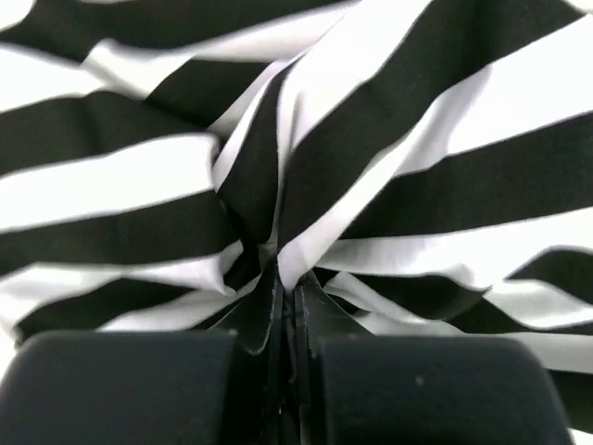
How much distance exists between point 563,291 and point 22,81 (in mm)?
201

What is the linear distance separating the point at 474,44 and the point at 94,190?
129mm

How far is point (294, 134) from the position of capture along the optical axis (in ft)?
0.363

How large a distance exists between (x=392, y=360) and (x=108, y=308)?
0.125m

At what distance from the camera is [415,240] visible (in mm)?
118

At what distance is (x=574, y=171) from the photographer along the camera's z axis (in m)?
0.106

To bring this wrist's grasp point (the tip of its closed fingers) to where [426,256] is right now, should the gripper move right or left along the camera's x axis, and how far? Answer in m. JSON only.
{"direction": "right", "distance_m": 0.043}

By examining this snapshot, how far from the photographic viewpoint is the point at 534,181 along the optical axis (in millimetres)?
108

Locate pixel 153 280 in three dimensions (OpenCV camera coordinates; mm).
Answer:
(-49, 18, 121)

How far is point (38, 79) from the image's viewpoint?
11.8 cm

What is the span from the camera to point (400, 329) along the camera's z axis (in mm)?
135

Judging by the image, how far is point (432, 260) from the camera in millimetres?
116

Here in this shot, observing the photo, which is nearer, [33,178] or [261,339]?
[261,339]

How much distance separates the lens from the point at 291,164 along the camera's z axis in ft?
0.366

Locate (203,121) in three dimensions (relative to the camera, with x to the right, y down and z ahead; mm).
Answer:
(-33, -37, 127)

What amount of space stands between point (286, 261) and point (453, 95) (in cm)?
7.4

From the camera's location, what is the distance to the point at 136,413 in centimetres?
2.9

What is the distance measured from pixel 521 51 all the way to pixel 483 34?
1.2cm

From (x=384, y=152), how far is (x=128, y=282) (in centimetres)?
9.5

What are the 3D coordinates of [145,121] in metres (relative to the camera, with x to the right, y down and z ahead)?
(-0.051, -0.035, 0.119)

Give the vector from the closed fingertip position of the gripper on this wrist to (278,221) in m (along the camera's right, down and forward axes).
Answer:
(-0.004, -0.021, -0.030)

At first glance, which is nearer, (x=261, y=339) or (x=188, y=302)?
(x=261, y=339)

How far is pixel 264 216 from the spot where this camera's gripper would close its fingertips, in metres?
0.041

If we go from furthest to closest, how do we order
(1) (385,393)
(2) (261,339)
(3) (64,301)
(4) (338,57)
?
(3) (64,301), (4) (338,57), (2) (261,339), (1) (385,393)

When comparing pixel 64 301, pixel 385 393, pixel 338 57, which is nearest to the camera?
pixel 385 393

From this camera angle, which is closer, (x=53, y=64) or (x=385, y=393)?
(x=385, y=393)
